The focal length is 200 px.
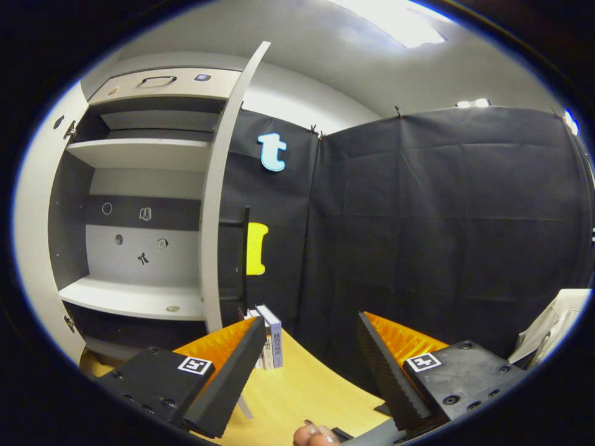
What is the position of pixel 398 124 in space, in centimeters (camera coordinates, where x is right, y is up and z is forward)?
(55.2, 63.3, 87.6)

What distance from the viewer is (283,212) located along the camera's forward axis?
1158mm

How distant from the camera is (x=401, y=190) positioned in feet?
2.729

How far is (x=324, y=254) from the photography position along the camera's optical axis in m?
1.127

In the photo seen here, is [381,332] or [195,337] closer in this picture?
[381,332]

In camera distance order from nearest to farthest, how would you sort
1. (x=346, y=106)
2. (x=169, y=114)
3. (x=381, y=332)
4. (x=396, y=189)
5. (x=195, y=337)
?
(x=381, y=332), (x=169, y=114), (x=195, y=337), (x=396, y=189), (x=346, y=106)

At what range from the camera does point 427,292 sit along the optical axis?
665 mm

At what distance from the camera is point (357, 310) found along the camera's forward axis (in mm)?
910

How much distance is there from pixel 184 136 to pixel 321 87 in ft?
5.165

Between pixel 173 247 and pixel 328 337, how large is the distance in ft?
3.342

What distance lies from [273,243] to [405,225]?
71.2 cm

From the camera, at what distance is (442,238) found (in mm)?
657

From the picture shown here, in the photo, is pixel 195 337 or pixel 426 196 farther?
pixel 426 196

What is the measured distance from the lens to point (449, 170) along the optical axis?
656 millimetres

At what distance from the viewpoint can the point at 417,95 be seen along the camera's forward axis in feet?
4.406

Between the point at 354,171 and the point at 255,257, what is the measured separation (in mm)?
776

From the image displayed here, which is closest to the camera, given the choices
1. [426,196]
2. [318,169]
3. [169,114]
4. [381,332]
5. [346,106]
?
[381,332]

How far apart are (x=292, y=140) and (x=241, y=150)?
0.375m

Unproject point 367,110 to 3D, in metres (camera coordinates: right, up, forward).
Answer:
(0.779, 1.463, 1.818)

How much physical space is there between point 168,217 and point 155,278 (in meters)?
0.239

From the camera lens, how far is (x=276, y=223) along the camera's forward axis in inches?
44.66

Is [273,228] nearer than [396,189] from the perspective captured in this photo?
No

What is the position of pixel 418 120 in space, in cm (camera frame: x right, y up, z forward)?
(63.0, 62.9, 77.8)
